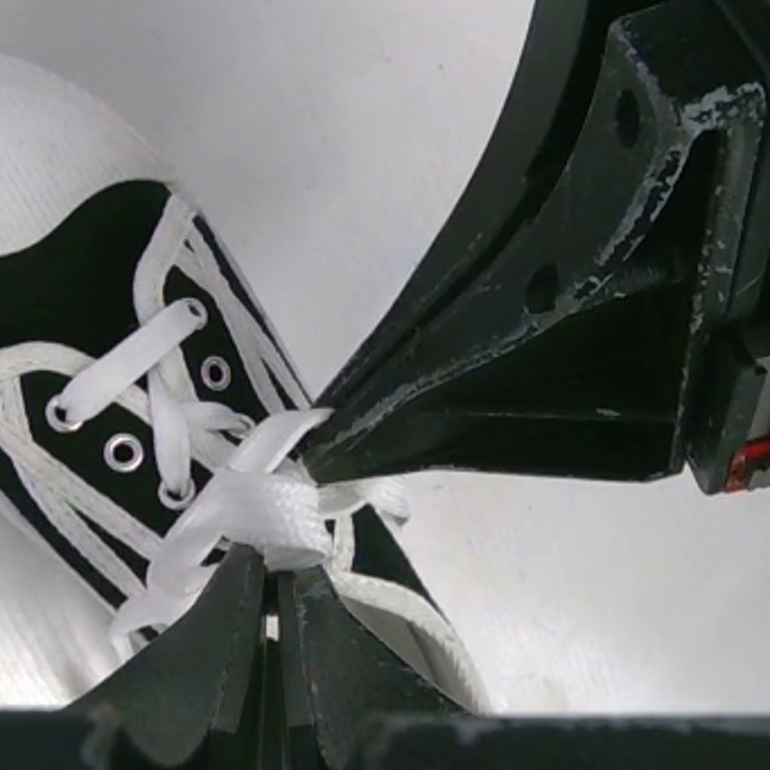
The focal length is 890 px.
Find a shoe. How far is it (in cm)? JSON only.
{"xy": [16, 267], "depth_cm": 20.1}
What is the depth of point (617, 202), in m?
0.13
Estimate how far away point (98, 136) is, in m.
0.21
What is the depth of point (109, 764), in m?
0.04
